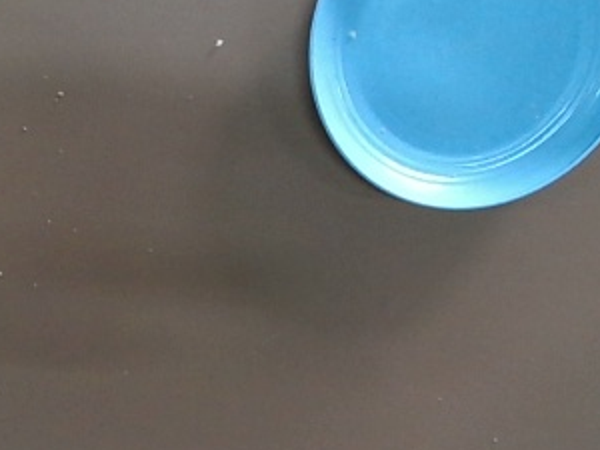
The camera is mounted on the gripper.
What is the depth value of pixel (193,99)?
roughly 49.2 centimeters
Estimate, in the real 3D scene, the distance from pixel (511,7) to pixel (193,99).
roughly 19.7 centimeters
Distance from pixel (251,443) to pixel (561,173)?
roughly 29.2 centimeters
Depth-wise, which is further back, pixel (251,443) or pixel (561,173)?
pixel (251,443)
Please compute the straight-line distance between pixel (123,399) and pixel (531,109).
roughly 34.4 centimeters
